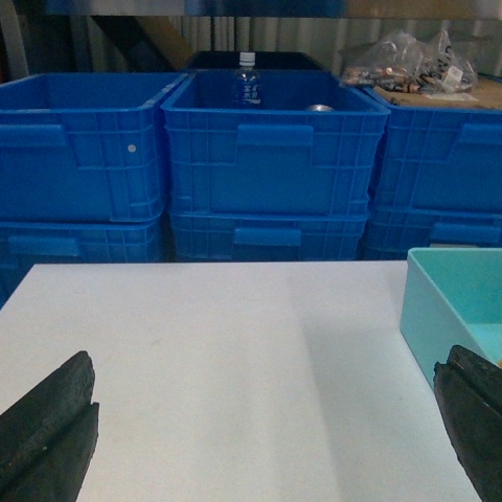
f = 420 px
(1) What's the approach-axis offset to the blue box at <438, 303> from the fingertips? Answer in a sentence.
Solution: Along where the gripper points, the separation between its tips and the blue box at <438, 303> is 23.8 cm.
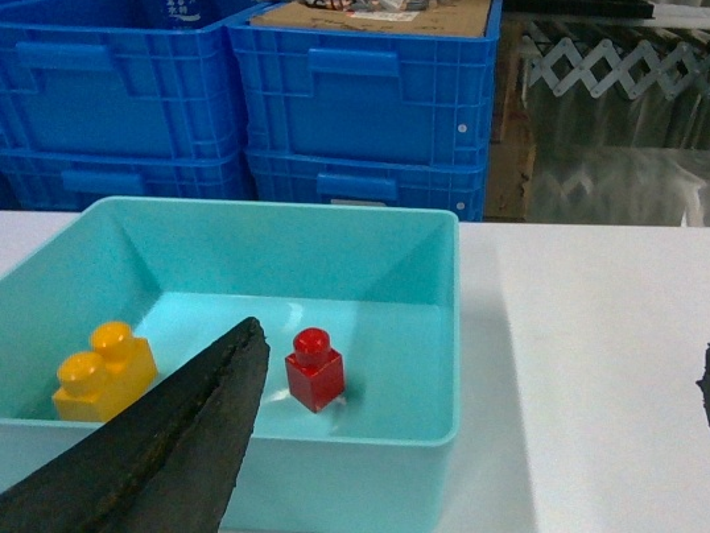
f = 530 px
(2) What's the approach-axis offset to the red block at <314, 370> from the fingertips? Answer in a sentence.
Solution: Along where the gripper points, the separation between its tips and the red block at <314, 370> is 19.7 cm.
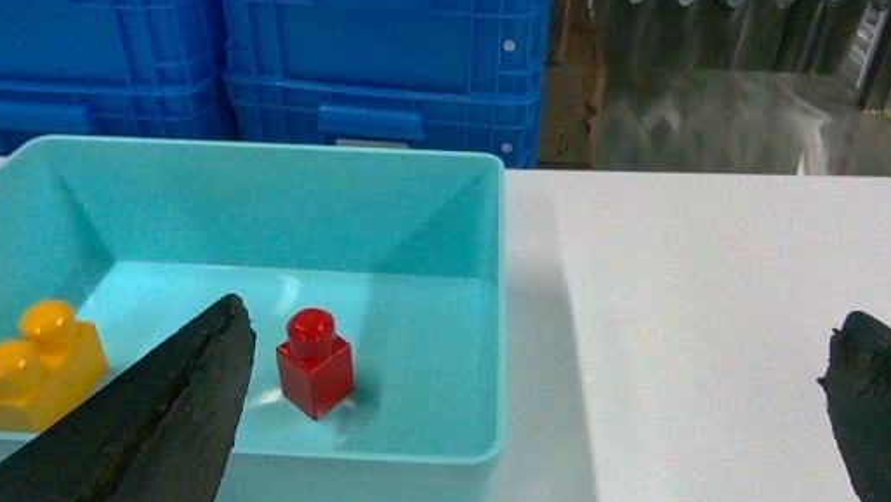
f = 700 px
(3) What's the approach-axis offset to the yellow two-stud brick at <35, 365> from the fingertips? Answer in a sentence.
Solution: Along where the gripper points, the separation between its tips and the yellow two-stud brick at <35, 365> is 17.6 cm.
